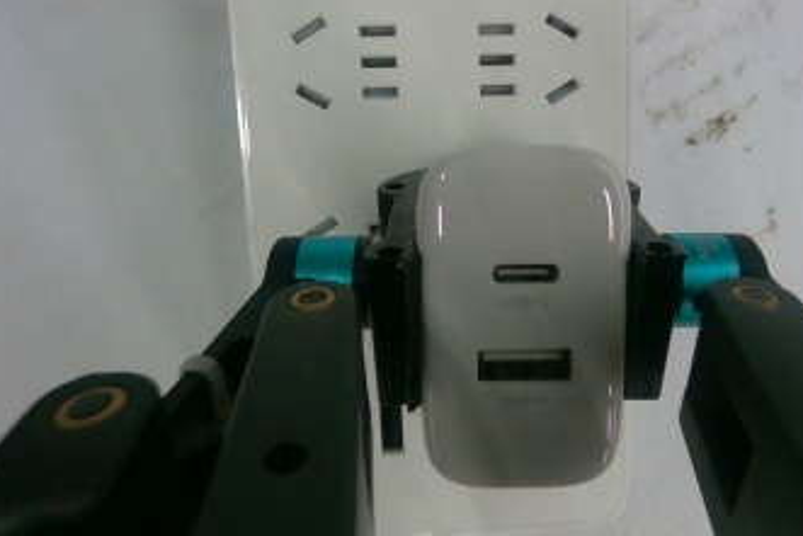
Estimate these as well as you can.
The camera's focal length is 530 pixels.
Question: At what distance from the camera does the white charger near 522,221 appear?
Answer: 8.4 centimetres

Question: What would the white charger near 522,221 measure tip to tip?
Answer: 5.6 centimetres

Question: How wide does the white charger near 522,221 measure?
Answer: 3.2 centimetres

